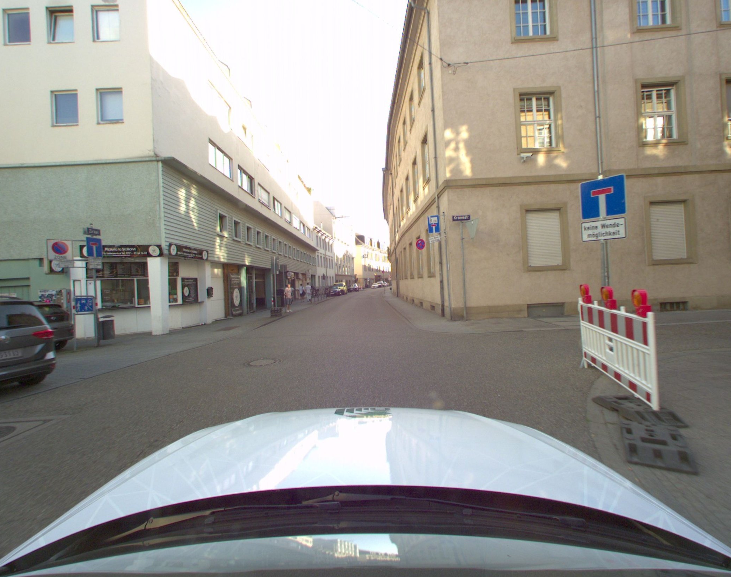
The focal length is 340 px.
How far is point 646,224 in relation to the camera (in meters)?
12.1

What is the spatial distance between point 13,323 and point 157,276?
7.18 m

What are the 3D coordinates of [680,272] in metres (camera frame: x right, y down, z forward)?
(10.99, -0.56, 12.14)

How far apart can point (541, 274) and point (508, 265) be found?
1.20 m

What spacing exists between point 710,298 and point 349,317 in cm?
1312

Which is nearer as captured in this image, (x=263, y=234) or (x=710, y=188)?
(x=710, y=188)

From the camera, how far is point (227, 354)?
24.8ft

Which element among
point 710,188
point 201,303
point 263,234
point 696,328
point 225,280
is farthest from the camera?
point 263,234

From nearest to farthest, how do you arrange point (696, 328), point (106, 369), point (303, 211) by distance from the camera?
point (106, 369) < point (696, 328) < point (303, 211)

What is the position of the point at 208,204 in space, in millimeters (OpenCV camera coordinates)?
(-7374, -3870, 15646)

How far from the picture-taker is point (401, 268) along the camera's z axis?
28010 mm

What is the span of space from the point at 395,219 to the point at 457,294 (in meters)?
22.6

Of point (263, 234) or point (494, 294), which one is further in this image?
point (263, 234)

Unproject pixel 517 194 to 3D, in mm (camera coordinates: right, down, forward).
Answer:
(5447, -3372, 12294)

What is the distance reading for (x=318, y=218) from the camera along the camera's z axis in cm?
6383

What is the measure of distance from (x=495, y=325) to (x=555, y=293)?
11.1ft

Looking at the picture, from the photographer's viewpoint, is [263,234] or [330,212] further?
[330,212]

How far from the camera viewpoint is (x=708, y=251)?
1213 cm

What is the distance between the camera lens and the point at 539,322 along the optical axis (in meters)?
10.9

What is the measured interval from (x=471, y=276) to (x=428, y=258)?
4.22 metres

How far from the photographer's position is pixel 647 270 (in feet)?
39.8

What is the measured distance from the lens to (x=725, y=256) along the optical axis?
12128mm

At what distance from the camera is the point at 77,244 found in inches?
383
